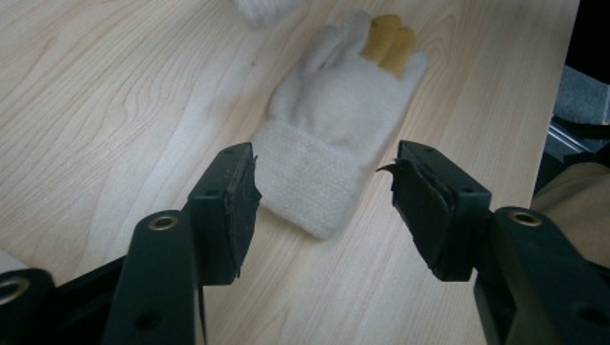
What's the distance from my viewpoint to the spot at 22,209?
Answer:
About 17.3 cm.
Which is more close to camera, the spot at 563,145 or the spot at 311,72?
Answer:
The spot at 311,72 is in front.
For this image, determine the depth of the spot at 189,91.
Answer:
About 21.8 cm.
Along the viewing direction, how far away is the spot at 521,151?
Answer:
Estimated at 25.2 cm.
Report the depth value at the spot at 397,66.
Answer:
Depth: 24.2 cm.
